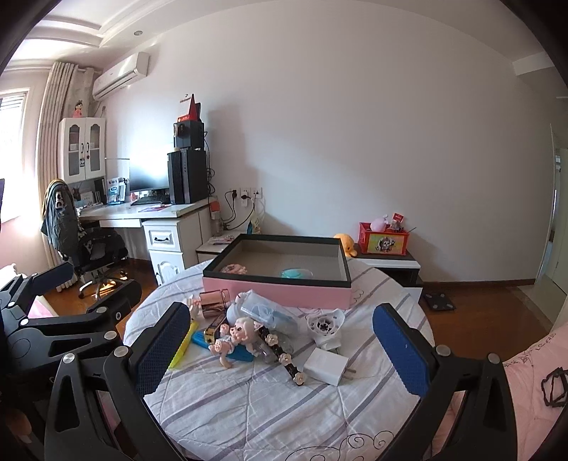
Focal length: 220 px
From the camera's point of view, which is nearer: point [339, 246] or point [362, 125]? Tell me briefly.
Point [339, 246] is nearer.
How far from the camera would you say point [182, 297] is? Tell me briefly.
Depth: 399 mm.
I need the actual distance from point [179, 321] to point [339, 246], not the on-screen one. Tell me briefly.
That's roughly 506 mm.
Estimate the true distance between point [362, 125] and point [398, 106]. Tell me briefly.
It's about 344 mm.
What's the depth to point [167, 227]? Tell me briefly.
1179 mm from the camera.
